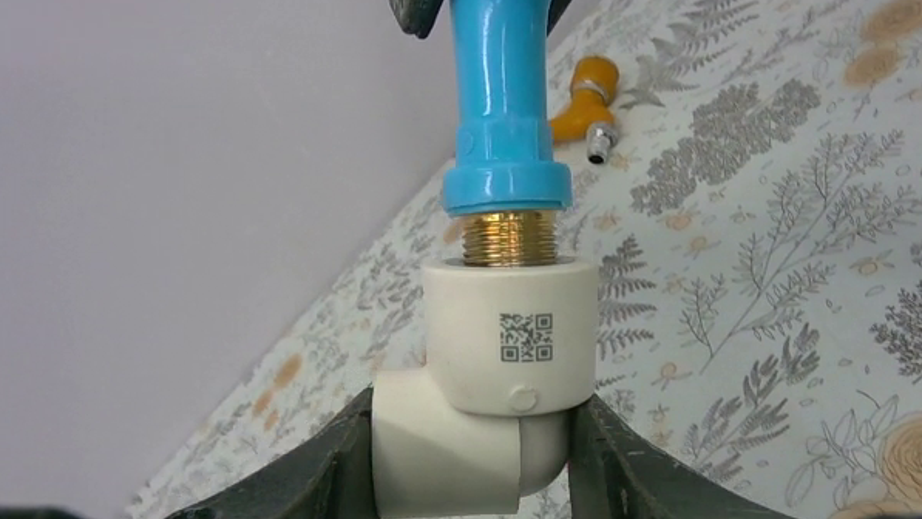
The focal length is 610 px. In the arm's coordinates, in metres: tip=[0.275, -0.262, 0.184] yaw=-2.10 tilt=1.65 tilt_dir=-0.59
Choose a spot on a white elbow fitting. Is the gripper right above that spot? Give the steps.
White elbow fitting: at (481, 403)
Going straight down, the gripper lands at: (481, 405)
Offset right in the image ≈ 0.014 m
Offset up in the image ≈ -0.018 m
Image right, in the arm's axes = (cos(yaw), sin(yaw)) = (cos(-2.10), sin(-2.10)) = (-0.505, -0.863)
Image up, in the arm's axes = (-sin(yaw), cos(yaw)) = (0.863, -0.505)
Move = offset right × image right + offset up × image up = 0.014 × (-0.505, -0.863) + (-0.018) × (0.863, -0.505) = (-0.023, -0.003) m
New position = tip + move = (0.275, -0.262) + (-0.023, -0.003) = (0.252, -0.265) m
Length of the move = √((-0.023)² + (-0.003)²) = 0.023 m
Lined up (within 0.02 m)? 0.023 ≥ 0.02, so no
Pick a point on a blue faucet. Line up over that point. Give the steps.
Blue faucet: at (496, 93)
Going straight down, the gripper lands at: (481, 405)
Offset right in the image ≈ 0.043 m
Offset up in the image ≈ 0.022 m
Image right, in the arm's axes = (cos(yaw), sin(yaw)) = (cos(-2.10), sin(-2.10)) = (-0.505, -0.863)
Image up, in the arm's axes = (-sin(yaw), cos(yaw)) = (0.863, -0.505)
Move = offset right × image right + offset up × image up = 0.043 × (-0.505, -0.863) + 0.022 × (0.863, -0.505) = (-0.003, -0.048) m
New position = tip + move = (0.275, -0.262) + (-0.003, -0.048) = (0.272, -0.310) m
Length of the move = √((-0.003)² + (-0.048)²) = 0.048 m
Lined up already (within 0.02 m)? 0.048 ≥ 0.02, so no
